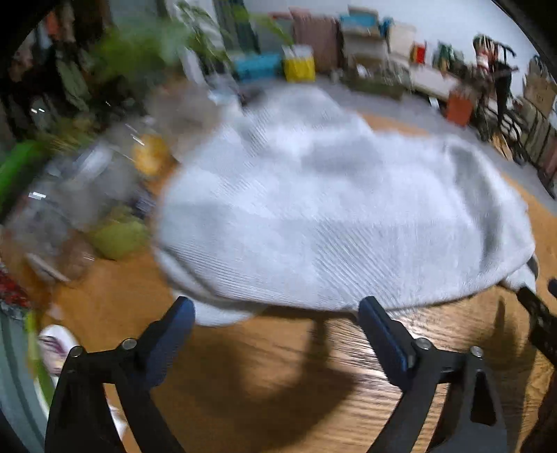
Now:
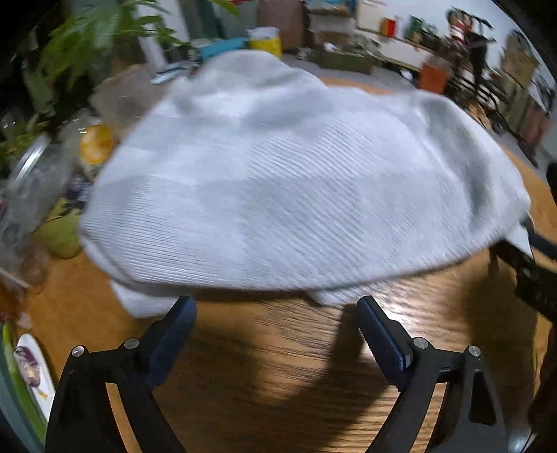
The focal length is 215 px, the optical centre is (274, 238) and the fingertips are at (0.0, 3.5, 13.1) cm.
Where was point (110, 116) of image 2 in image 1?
[163, 128]
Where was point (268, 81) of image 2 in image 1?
[324, 123]
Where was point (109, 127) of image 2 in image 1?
[165, 139]
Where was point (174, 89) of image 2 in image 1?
[234, 116]
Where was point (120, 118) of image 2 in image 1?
[174, 131]
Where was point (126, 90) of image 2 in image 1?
[178, 104]
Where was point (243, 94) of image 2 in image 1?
[302, 133]
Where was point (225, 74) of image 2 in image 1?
[285, 112]
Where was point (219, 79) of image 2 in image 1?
[280, 116]
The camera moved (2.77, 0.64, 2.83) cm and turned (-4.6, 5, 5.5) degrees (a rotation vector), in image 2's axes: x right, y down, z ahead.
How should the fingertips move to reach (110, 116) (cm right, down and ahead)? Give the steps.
Match in image 1: (163, 128)
Lens distortion: too large to triangulate
Estimated depth ≈ 16.8 cm
Right of the camera ≈ -19.6 cm
Down from the camera ≈ -14.5 cm
From the fingertips = (right, down, depth) - fingertips = (-19.6, -14.5, 16.8) - (0.0, 3.5, 13.1) = (-19.6, -18.0, 3.7) cm
Would closing now pinch that exact spot? no
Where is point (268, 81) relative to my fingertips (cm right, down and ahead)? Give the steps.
Match in image 1: (324, 123)
Lens distortion: too large to triangulate
Estimated depth ≈ 14.6 cm
Right of the camera ≈ -0.5 cm
Down from the camera ≈ -13.2 cm
From the fingertips = (right, down, depth) - fingertips = (-0.5, -13.2, 14.6) - (0.0, 3.5, 13.1) = (-0.5, -16.7, 1.5) cm
Would closing now pinch that exact spot? no
